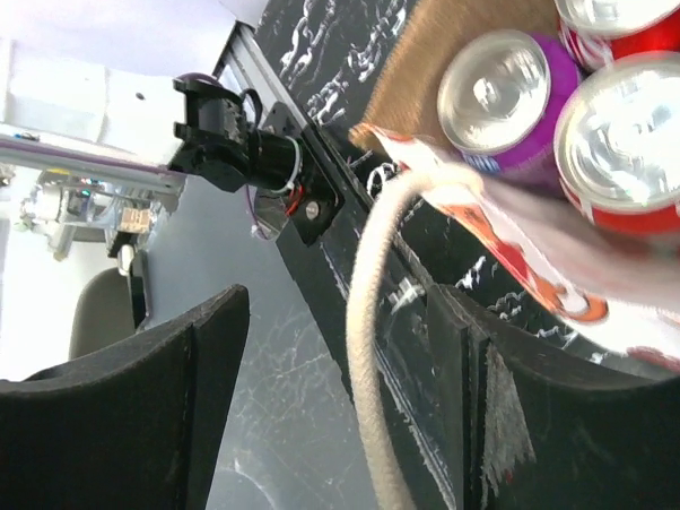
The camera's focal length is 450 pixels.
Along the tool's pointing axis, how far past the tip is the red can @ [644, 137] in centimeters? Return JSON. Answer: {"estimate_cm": 3.8}
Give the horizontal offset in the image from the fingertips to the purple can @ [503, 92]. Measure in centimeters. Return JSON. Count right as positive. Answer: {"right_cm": 6.9}
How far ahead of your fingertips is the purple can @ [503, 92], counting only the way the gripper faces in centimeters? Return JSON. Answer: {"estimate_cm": 8.5}
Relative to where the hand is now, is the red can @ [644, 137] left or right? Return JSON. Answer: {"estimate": "right"}
